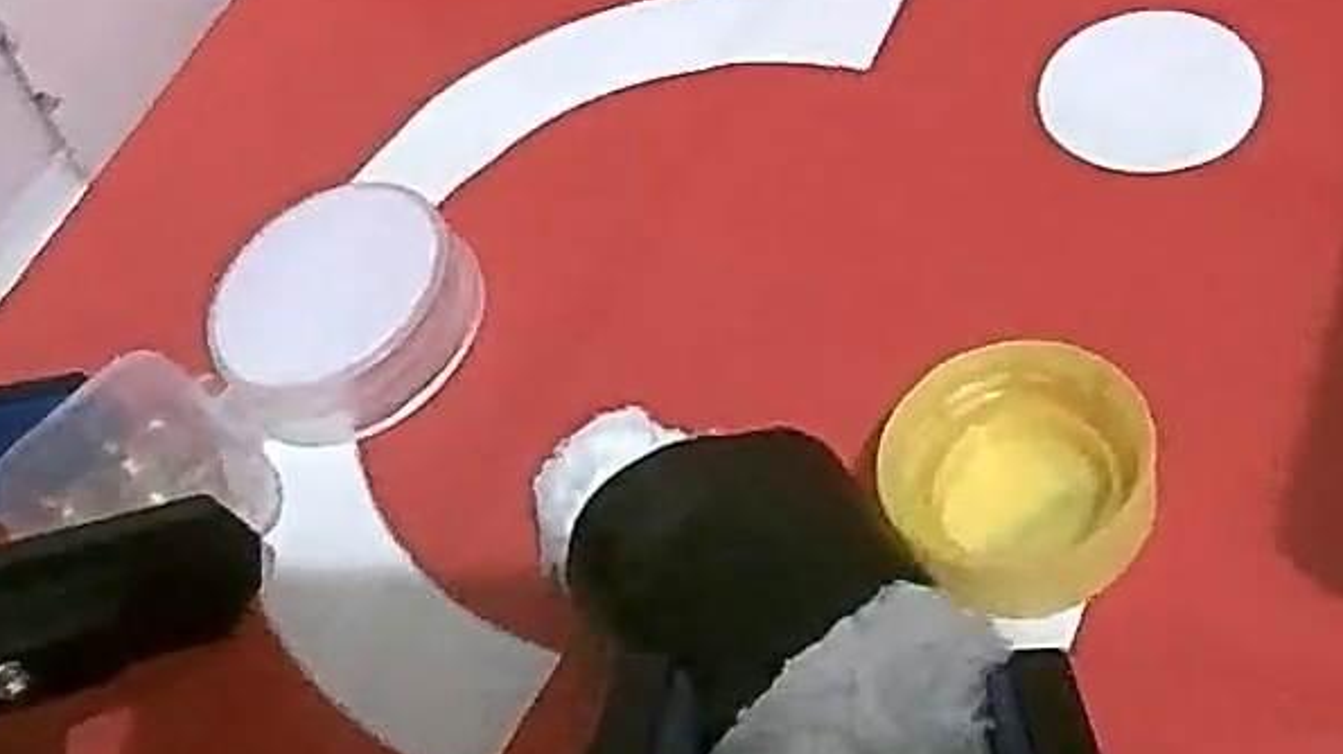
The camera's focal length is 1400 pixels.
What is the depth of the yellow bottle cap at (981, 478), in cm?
15.1
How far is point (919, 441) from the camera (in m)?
0.16
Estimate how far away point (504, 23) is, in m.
0.23
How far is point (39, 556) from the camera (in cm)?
13.5
